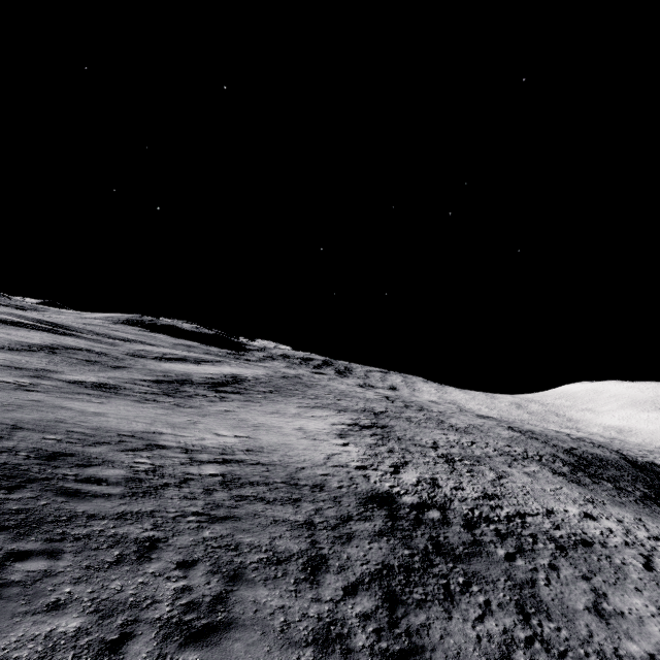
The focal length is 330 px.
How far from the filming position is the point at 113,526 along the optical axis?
8.29 m

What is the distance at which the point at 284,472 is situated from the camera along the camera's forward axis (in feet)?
51.1

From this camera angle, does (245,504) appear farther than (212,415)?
No

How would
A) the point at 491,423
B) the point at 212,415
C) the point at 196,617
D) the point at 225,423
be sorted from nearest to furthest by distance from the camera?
the point at 196,617 → the point at 225,423 → the point at 212,415 → the point at 491,423

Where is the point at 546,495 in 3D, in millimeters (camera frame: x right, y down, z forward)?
(14444, 11066, 22062)

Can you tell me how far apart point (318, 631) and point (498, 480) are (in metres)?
21.1

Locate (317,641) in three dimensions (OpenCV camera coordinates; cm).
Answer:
(-26, 626, 662)

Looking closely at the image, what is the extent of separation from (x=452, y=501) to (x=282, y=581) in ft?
39.4

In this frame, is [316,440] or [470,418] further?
[470,418]

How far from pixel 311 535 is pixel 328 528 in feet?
3.09

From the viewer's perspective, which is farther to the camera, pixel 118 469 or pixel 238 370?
pixel 238 370

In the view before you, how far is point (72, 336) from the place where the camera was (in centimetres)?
5344

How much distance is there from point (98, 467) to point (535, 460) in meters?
38.2

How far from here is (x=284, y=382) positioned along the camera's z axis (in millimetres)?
52375

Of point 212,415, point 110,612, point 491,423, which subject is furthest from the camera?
point 491,423

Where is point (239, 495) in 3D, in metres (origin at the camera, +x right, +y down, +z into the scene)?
(-3.27, 6.01, 11.98)

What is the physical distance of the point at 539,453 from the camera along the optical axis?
38.2 metres

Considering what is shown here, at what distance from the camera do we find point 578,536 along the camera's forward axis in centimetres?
1598

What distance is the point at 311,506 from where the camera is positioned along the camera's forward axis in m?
12.7

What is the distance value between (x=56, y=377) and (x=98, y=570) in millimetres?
20975

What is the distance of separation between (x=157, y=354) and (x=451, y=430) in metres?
49.3

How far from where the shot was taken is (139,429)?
1627 centimetres

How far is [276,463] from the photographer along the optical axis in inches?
653
